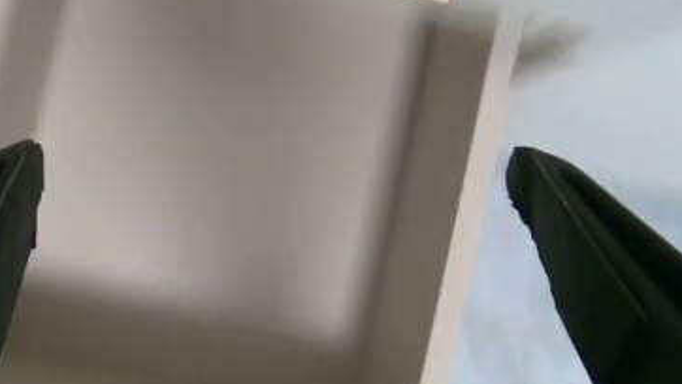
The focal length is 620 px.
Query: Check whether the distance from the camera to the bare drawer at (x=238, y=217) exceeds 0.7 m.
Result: No.
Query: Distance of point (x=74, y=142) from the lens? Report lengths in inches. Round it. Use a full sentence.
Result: Point (x=74, y=142) lies at roughly 19 in from the camera.
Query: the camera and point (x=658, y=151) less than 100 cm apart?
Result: Yes.
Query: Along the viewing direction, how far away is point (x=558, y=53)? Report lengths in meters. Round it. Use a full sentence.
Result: In this image, the depth of point (x=558, y=53) is roughly 0.44 m.
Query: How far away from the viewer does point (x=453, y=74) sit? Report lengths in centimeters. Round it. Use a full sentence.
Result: The camera is separated from point (x=453, y=74) by 49 cm.
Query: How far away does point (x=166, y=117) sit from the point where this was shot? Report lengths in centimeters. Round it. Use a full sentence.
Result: From the viewpoint of this photo, point (x=166, y=117) is 51 cm away.
